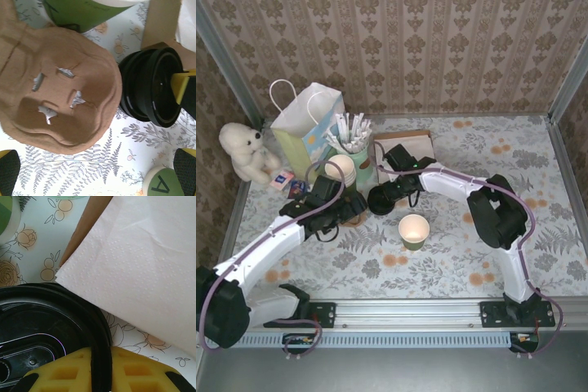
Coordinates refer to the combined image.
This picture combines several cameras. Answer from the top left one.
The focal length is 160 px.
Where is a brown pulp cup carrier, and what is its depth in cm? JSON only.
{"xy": [47, 81], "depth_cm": 17.6}
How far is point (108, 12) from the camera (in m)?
0.111
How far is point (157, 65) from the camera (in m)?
0.170
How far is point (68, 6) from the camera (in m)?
0.117
